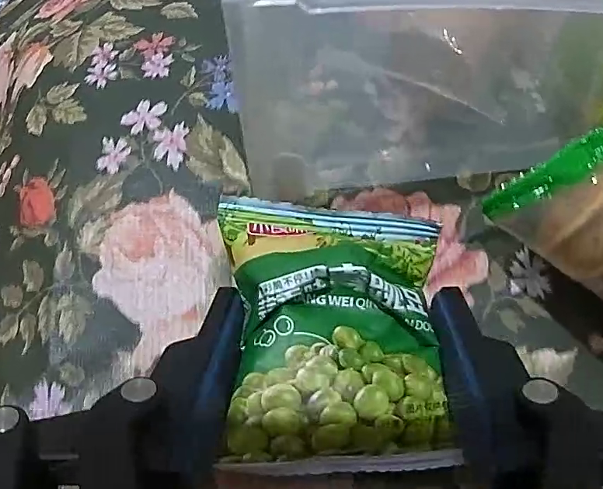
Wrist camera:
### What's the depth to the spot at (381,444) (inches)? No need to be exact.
roughly 4 inches

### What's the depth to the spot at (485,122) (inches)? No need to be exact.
roughly 5 inches

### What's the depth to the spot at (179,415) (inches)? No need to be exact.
roughly 3 inches

